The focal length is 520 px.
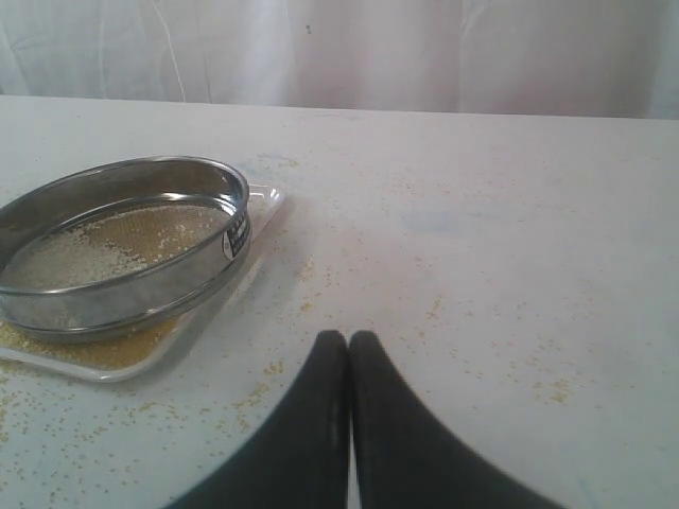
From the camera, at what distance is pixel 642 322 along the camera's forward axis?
0.360 meters

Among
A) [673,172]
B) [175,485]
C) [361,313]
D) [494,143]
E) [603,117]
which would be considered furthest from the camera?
[603,117]

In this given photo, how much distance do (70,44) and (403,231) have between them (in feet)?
2.404

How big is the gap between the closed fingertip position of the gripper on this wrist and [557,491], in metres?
0.203

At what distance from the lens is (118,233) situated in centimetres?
46.6

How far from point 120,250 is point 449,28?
0.515m

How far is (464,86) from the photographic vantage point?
74.3 centimetres

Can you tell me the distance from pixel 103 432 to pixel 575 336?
301 mm

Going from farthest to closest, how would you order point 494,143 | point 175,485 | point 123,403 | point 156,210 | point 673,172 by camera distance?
point 494,143 > point 673,172 > point 156,210 > point 123,403 > point 175,485

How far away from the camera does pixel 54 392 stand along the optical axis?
13.01 inches

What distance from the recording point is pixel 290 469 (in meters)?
0.068

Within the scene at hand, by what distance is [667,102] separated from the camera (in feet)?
2.249

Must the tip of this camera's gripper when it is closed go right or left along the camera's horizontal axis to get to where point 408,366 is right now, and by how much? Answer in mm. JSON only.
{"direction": "right", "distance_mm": 44}

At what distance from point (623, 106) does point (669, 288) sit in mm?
401

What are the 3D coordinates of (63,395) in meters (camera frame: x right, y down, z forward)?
(-0.171, 0.101, 0.328)

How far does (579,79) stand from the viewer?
2.292ft

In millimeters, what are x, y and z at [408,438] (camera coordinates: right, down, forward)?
(10, 29, 74)

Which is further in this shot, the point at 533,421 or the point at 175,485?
the point at 533,421

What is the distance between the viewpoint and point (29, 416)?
12.45 inches

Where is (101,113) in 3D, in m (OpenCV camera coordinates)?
(-0.343, -0.173, 0.763)

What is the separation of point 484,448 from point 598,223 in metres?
0.267

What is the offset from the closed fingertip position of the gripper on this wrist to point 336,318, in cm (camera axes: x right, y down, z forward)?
(-0.3, 2.8, 25.6)

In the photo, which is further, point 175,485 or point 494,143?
point 494,143

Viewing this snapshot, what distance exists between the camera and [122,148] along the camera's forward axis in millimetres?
651

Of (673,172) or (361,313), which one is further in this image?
(673,172)

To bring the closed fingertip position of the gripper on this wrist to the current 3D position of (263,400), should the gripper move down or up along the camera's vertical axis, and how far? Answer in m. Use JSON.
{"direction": "down", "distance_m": 0.067}

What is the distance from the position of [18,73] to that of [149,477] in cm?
92.3
